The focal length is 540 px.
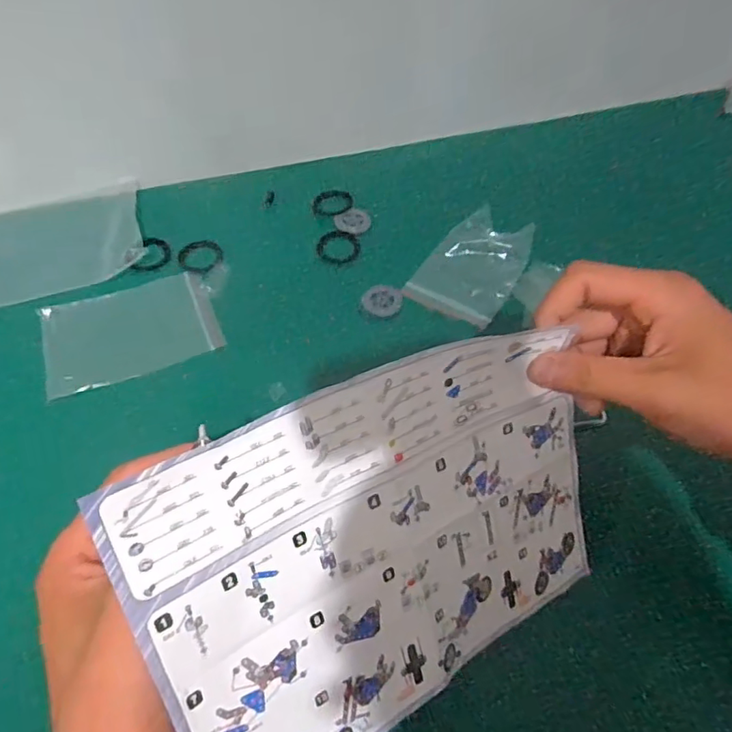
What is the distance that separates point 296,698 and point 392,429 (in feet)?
0.397

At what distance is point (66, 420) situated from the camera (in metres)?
0.382

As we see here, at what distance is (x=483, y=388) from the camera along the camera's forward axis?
26.8 cm

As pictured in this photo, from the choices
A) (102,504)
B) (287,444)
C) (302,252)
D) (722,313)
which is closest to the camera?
(102,504)

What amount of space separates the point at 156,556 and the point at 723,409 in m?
0.248

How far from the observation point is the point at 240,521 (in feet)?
0.685

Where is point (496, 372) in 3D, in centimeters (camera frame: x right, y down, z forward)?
(6.5, 0.3, 27.0)

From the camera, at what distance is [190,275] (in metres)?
0.452

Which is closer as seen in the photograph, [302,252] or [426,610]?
[426,610]

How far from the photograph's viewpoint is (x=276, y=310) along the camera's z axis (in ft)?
1.435

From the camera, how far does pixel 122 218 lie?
1.541 feet

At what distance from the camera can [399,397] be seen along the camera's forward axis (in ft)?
0.799

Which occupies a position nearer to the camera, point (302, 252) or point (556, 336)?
point (556, 336)

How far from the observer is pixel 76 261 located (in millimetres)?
452

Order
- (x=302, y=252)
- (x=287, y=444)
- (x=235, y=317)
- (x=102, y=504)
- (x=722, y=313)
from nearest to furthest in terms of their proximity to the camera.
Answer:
(x=102, y=504)
(x=287, y=444)
(x=722, y=313)
(x=235, y=317)
(x=302, y=252)

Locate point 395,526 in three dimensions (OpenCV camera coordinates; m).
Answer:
(0.014, 0.073, 0.245)

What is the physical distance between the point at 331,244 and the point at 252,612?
334 millimetres

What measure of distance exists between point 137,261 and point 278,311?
0.433 feet

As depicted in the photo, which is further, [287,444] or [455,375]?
[455,375]

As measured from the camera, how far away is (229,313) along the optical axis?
433mm

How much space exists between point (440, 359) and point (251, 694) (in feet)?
0.530

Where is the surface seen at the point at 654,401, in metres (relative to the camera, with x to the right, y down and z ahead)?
(0.137, 0.017, 0.256)

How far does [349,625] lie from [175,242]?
360mm
